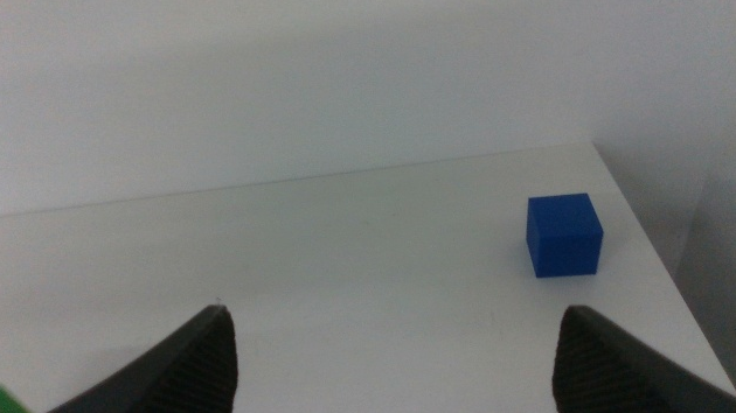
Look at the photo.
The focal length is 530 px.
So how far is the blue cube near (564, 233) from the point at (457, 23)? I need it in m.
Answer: 0.235 metres.
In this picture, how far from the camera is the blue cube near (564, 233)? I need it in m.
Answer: 0.439 metres.
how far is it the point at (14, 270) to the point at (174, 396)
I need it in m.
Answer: 0.619 metres.
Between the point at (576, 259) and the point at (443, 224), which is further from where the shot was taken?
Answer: The point at (443, 224).
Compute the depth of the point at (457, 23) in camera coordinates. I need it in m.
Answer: 0.527 metres.
